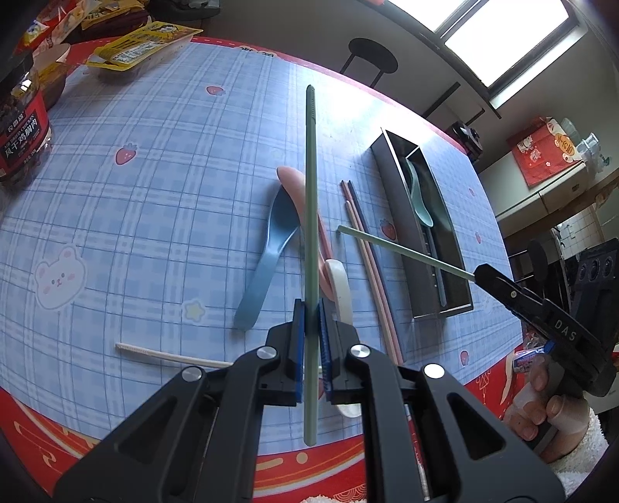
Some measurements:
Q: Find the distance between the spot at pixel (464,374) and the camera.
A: 26.8 centimeters.
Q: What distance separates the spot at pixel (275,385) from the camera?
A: 6.6 centimeters.
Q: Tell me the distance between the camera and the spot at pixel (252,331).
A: 18.1 centimeters.
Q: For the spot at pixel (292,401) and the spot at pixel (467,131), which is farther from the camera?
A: The spot at pixel (467,131).
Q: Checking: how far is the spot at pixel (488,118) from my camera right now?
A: 118.5 centimeters.
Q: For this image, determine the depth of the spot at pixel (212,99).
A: 25.4 centimeters.
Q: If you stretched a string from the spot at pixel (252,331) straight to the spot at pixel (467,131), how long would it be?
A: 151.4 centimeters.
